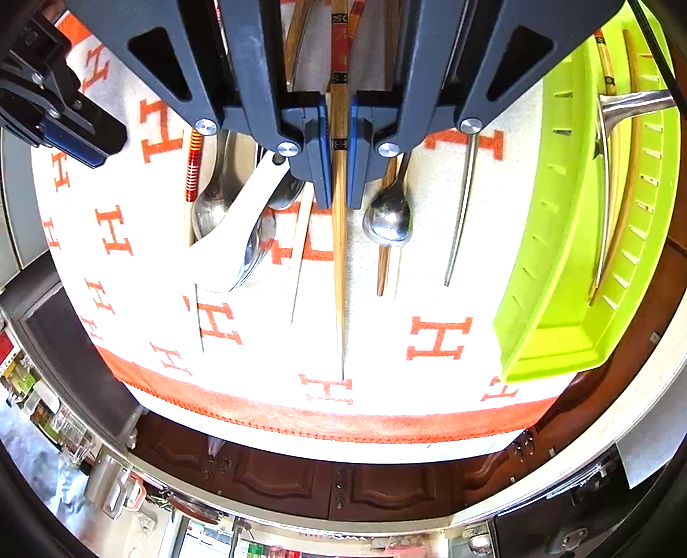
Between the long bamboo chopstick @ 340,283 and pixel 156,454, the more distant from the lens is pixel 156,454.
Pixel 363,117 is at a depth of seven centimetres.
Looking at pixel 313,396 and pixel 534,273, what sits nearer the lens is pixel 534,273.
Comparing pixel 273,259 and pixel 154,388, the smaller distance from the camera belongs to pixel 273,259.
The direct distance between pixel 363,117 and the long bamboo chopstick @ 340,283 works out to ten centimetres.
